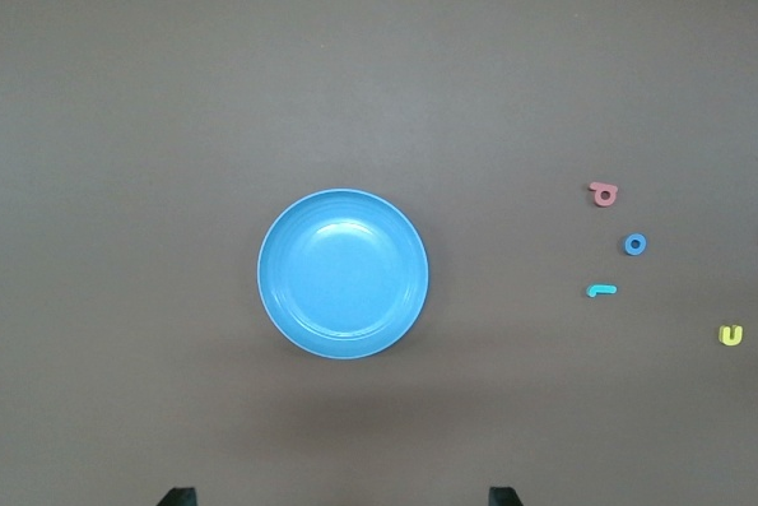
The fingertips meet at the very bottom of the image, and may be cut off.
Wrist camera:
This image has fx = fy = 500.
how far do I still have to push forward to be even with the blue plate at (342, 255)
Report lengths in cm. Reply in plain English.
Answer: Around 43.1 centimetres forward.
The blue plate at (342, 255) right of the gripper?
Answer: No.
